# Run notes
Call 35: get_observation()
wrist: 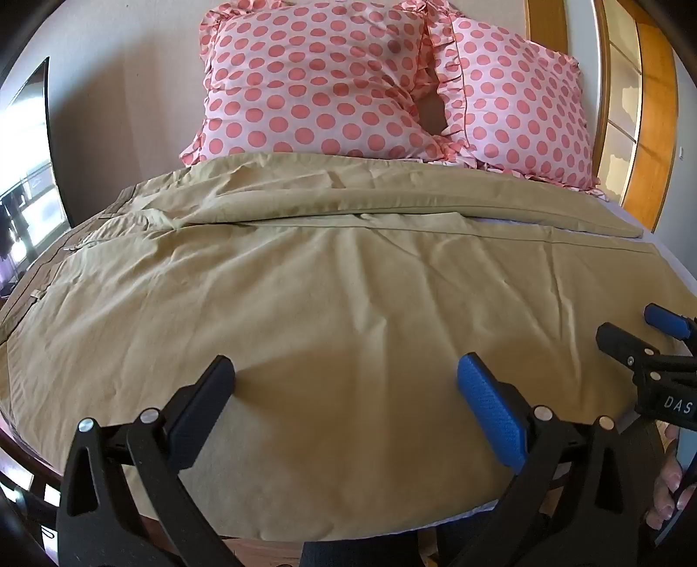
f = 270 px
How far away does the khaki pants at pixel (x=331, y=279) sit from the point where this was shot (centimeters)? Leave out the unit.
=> 16.3
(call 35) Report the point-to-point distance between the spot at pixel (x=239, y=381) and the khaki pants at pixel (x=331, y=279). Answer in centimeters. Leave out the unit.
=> 8.2
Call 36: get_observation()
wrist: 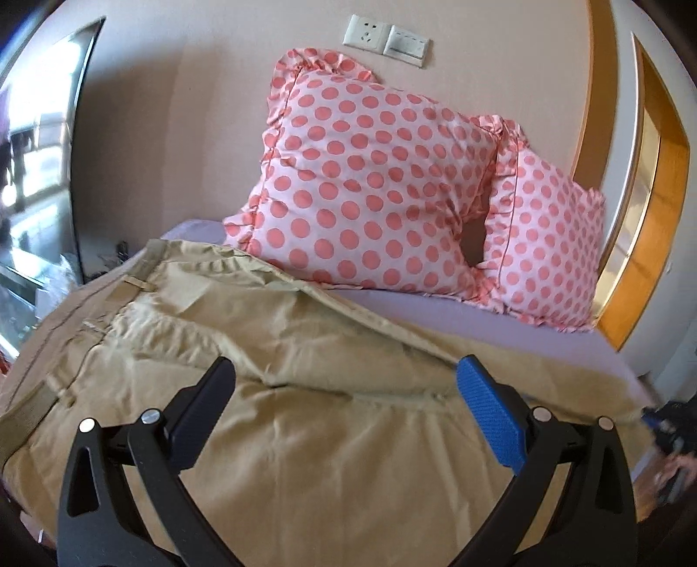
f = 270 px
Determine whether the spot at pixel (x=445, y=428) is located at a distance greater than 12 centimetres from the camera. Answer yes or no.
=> Yes
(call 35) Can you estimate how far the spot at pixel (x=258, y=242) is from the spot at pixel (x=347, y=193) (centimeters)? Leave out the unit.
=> 8.9
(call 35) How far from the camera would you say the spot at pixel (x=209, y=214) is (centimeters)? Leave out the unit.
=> 20.9
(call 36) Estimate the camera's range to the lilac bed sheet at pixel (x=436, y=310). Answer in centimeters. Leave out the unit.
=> 41.8
